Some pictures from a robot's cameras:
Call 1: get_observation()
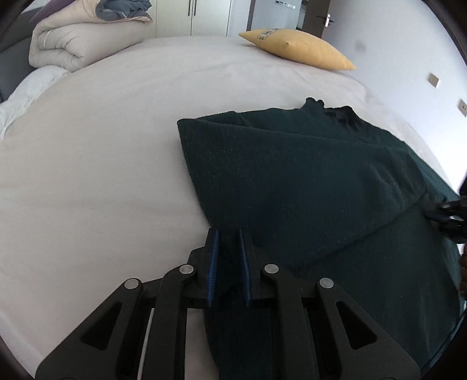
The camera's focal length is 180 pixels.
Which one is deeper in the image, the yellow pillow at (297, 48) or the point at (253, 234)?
The yellow pillow at (297, 48)

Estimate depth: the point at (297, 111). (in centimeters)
25.6 centimetres

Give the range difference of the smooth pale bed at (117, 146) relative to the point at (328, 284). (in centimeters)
11.7 centimetres

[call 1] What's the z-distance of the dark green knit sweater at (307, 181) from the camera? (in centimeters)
14.3 centimetres

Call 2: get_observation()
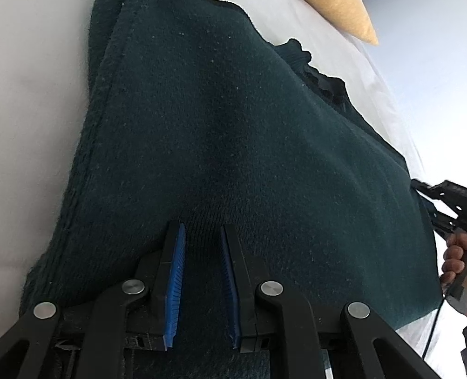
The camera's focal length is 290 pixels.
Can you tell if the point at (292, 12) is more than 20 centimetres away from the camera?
Yep

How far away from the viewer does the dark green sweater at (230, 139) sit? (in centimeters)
14.6 centimetres

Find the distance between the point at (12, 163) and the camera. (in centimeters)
9.5 centimetres

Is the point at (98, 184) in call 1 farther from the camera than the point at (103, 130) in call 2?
Yep

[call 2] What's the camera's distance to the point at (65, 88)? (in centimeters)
12.5 centimetres

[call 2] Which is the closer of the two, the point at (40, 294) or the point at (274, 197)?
The point at (40, 294)

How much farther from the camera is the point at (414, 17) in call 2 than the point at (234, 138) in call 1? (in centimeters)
129.0 centimetres

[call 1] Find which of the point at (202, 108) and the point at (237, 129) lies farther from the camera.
The point at (202, 108)

